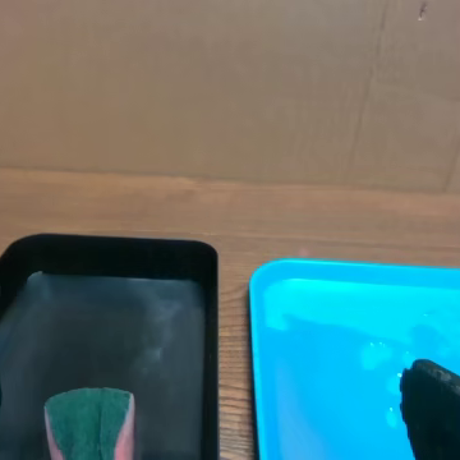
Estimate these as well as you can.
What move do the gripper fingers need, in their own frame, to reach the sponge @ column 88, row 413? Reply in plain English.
Should be 6.5 cm to the left, 12.7 cm down and 9.7 cm forward.
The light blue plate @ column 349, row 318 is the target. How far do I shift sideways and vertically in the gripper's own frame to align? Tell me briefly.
You'd move 12.8 cm to the right and 15.4 cm down.
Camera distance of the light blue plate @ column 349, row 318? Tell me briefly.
About 35.9 cm from the camera.
